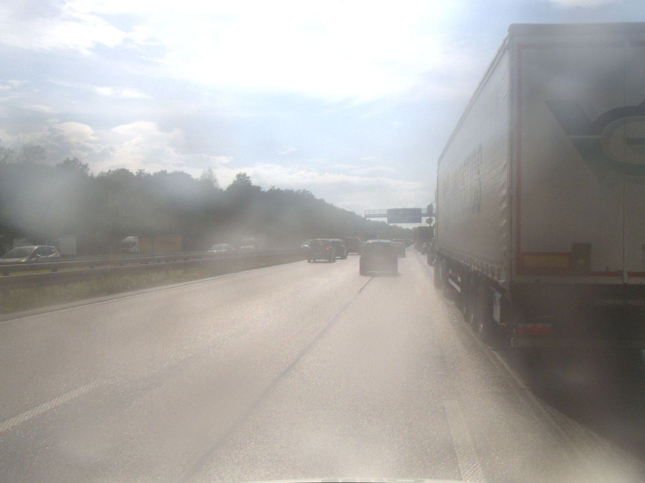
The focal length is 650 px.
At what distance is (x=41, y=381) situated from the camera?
7197 millimetres

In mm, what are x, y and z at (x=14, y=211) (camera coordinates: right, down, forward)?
(-28844, -2636, 61671)

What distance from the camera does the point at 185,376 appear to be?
7.50 m

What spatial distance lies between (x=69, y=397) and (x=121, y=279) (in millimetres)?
13333

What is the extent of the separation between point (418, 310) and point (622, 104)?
7931 millimetres

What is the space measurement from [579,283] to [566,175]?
1155mm

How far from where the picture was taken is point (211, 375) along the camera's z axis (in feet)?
24.2

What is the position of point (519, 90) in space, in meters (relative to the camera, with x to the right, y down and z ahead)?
(2.14, -1.57, 7.03)

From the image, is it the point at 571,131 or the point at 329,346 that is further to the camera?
the point at 329,346

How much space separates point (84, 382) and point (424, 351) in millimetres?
4420

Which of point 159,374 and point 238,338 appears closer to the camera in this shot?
point 159,374

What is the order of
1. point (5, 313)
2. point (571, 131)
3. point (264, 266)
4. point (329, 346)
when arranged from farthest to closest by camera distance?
point (264, 266), point (5, 313), point (329, 346), point (571, 131)

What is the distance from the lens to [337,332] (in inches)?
440

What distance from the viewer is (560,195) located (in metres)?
7.14

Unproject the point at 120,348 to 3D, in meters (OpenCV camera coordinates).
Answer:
(-2.84, 1.44, 9.24)

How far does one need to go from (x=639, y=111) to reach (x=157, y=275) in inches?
699

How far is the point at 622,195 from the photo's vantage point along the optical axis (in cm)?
705

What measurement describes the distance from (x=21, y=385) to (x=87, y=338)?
3455mm

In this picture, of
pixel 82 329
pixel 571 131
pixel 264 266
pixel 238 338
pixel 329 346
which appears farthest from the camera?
pixel 264 266

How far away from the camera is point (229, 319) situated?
12713 mm

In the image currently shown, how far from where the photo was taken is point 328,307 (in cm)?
1511

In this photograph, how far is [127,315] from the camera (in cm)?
1319
